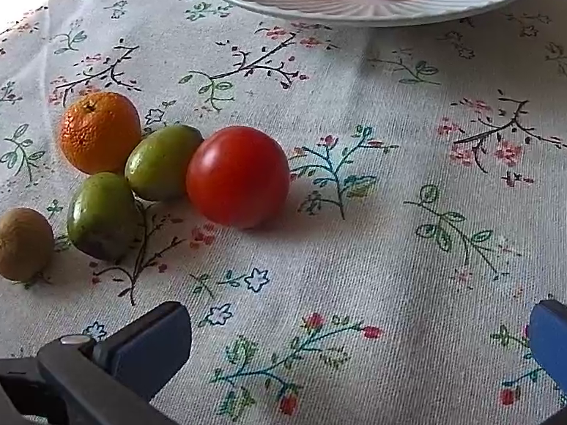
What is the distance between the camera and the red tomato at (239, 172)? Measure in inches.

6.9in.

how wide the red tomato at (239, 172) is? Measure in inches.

1.4in.

